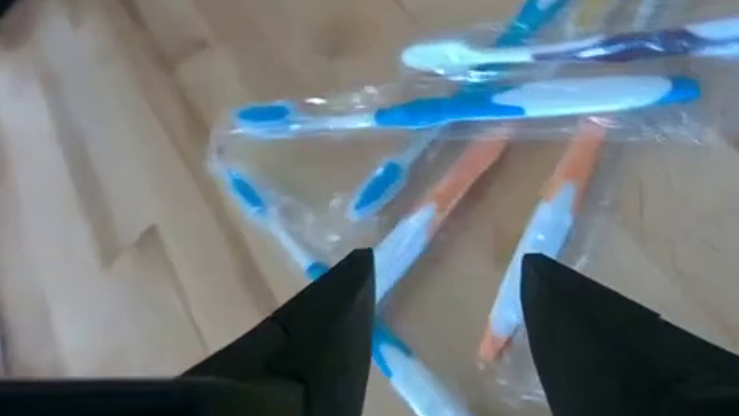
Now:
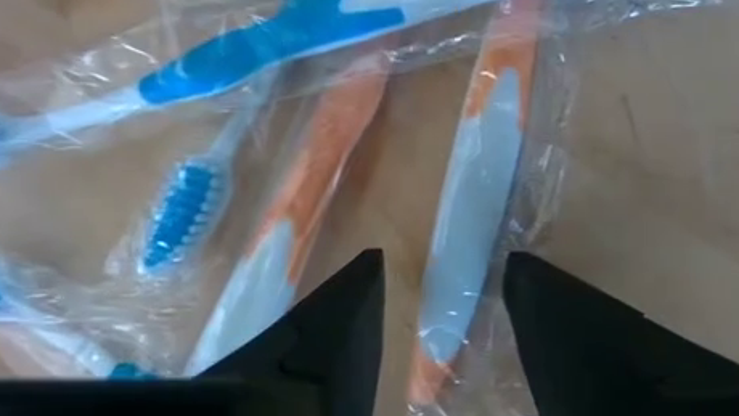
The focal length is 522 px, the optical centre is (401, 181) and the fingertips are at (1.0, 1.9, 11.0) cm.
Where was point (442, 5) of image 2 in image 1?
[545, 110]
